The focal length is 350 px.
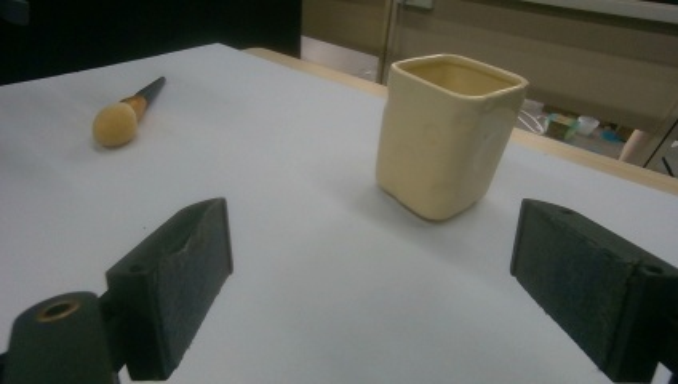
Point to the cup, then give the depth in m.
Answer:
[450, 133], 0.233 m

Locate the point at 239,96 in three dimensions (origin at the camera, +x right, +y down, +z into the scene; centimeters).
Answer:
(-13.4, -12.8, 46.7)

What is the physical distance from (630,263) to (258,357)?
176mm

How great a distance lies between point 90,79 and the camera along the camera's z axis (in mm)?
481

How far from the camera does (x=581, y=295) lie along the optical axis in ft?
0.24

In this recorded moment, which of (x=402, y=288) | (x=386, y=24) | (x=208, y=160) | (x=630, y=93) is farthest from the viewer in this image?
(x=386, y=24)

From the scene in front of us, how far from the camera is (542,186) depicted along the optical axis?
34.2 centimetres

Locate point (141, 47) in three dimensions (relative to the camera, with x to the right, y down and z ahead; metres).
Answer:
(-0.544, -0.399, 0.952)

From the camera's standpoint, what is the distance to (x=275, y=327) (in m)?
0.20

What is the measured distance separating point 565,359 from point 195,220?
219mm

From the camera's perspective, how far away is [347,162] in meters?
0.35

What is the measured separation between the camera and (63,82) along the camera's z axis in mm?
465

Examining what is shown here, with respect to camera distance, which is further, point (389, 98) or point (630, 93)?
point (630, 93)

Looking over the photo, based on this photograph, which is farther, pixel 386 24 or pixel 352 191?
pixel 386 24

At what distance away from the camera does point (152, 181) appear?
0.31m

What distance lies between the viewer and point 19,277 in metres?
0.22

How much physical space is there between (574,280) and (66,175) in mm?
376

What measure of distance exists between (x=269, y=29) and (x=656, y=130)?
4.952 ft
